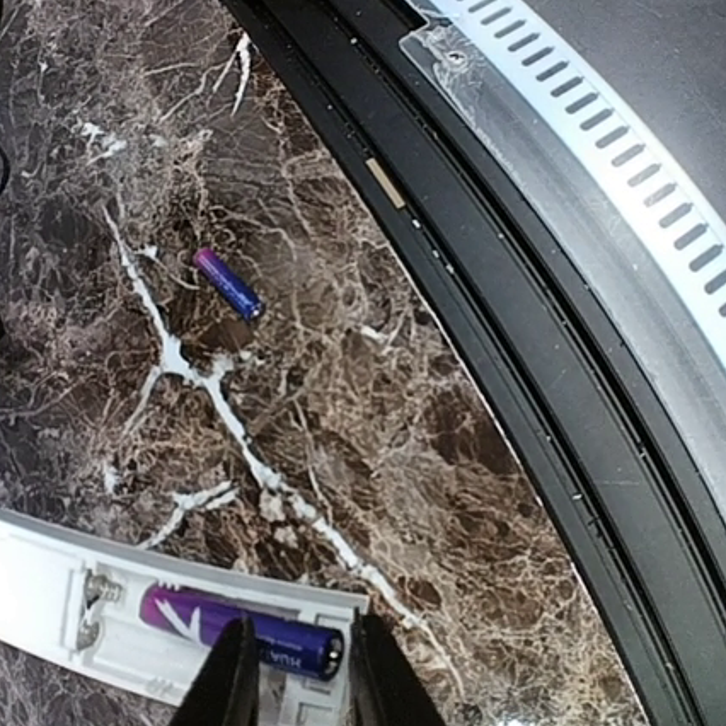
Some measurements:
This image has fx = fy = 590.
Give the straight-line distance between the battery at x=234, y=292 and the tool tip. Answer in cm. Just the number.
17.9
